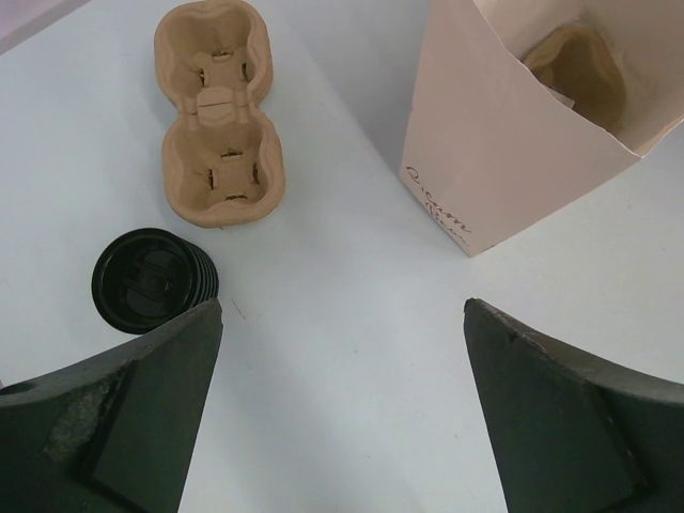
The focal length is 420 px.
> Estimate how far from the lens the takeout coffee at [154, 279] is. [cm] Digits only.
36.4
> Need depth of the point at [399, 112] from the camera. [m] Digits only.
0.434
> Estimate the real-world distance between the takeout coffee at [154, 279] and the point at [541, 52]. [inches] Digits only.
15.5
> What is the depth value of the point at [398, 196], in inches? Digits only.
16.7
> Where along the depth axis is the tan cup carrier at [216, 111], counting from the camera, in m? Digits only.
0.375
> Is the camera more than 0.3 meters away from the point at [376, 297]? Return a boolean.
True
